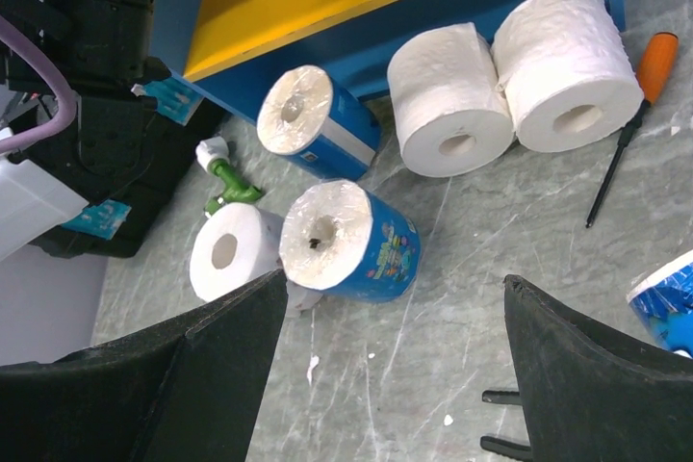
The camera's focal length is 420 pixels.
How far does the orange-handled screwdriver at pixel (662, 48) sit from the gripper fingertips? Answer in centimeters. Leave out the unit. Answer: 36.3
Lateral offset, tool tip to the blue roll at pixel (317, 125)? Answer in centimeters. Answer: 9.1 to the left
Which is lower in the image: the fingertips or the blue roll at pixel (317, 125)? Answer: the fingertips
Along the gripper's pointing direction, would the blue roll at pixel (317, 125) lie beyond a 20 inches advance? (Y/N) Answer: N
